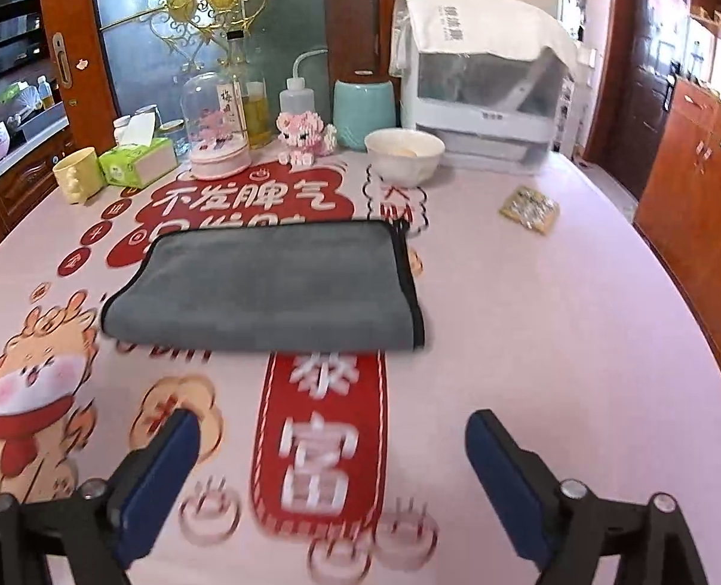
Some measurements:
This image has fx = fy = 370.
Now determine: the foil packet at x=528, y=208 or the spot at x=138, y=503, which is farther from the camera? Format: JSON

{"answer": "foil packet at x=528, y=208"}

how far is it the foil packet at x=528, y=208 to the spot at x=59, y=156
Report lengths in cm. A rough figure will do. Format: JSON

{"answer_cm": 190}

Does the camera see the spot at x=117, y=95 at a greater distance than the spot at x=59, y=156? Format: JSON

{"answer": false}

